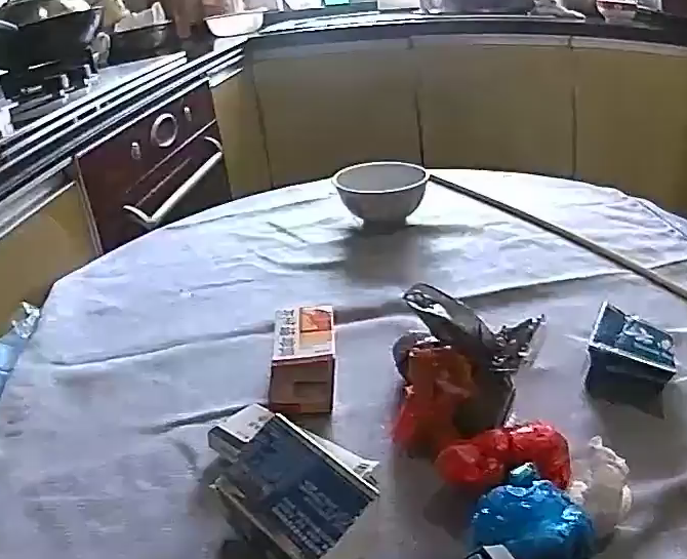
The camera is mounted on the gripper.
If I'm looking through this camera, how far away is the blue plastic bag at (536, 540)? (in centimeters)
28.0 centimeters
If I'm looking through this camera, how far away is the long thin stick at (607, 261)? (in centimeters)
65.9 centimeters
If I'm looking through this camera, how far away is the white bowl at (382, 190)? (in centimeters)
79.9 centimeters
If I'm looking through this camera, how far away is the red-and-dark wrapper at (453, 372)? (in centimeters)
40.7 centimeters
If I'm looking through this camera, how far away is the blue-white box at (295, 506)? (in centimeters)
32.2 centimeters
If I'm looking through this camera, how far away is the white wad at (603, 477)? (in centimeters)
33.4 centimeters
